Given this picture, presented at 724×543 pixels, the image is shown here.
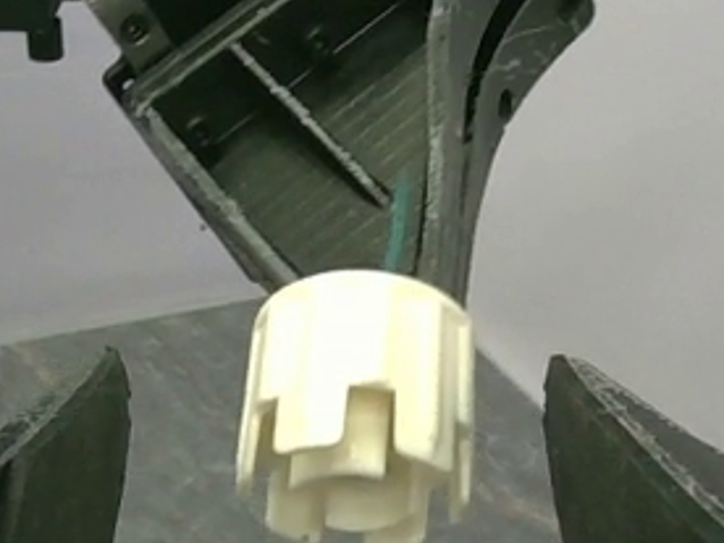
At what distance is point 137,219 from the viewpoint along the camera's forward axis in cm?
91.6

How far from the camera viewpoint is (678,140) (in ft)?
2.538

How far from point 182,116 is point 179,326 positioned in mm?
706

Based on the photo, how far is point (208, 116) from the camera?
0.199m

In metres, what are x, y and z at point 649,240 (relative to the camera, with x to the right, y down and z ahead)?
(0.226, -0.025, 0.809)

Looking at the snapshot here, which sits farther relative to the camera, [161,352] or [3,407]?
[161,352]

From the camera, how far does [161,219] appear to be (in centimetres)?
93.2

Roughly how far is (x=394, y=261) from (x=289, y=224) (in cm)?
2.6

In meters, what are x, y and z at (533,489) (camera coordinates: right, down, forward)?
(0.134, 0.169, 0.804)

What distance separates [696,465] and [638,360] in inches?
29.80

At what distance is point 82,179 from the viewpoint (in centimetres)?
86.3

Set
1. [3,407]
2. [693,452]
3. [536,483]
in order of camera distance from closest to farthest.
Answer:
[693,452] → [3,407] → [536,483]

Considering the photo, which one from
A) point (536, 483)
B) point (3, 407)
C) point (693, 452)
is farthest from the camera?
point (536, 483)

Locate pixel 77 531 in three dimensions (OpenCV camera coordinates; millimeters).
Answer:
(-34, 31, 121)

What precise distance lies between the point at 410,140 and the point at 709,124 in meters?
0.619

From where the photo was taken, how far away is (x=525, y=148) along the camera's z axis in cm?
90.2

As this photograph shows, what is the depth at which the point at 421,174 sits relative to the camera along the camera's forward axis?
0.592 feet

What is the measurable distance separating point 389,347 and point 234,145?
0.083 metres

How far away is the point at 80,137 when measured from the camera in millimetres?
840

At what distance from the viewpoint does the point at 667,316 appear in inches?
31.70

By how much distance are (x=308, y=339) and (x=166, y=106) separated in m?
0.080
